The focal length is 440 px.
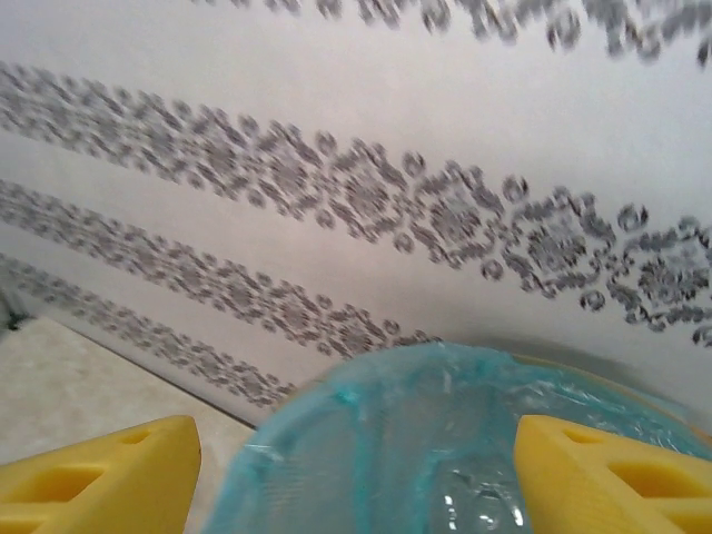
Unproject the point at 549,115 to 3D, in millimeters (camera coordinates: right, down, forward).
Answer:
(95, -77, 214)

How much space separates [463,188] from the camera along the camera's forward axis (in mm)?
255

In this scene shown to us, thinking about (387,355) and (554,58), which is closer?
(554,58)

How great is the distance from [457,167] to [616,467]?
20.2 cm

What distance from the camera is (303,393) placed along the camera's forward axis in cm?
22.8

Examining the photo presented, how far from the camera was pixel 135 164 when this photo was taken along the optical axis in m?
0.373

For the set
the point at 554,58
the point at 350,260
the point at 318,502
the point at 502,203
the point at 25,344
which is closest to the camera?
the point at 554,58

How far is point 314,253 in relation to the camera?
0.336 meters

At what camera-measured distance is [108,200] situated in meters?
0.420

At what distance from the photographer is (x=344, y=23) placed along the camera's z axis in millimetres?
235

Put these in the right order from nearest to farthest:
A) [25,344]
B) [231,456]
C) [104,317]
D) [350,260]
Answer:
[350,260] < [231,456] < [104,317] < [25,344]

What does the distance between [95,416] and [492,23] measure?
57.4 centimetres

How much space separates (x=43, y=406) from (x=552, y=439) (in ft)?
2.060

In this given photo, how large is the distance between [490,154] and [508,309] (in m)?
0.104

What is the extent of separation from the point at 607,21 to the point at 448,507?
0.271 metres

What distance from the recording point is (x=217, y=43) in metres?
0.275

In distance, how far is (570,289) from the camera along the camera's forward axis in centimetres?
25.8

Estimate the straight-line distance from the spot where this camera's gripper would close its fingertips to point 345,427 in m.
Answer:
0.136

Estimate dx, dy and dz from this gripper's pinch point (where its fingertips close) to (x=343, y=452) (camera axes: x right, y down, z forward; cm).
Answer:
(-0.7, 5.8, 13.3)

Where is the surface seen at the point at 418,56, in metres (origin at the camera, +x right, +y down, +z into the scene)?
(0.033, -0.112, 0.227)

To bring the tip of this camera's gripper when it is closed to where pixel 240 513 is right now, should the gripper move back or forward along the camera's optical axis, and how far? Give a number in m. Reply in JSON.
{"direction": "forward", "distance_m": 0.085}

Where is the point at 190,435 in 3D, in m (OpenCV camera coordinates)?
(-0.034, 0.034, 0.090)

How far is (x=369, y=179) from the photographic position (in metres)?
0.280

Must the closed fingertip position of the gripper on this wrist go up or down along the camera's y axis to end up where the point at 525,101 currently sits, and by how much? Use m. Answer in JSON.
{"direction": "up", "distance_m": 0.120}

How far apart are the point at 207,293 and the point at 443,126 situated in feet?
0.945

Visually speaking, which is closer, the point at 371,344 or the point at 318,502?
the point at 318,502

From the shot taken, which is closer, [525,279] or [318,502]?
[318,502]
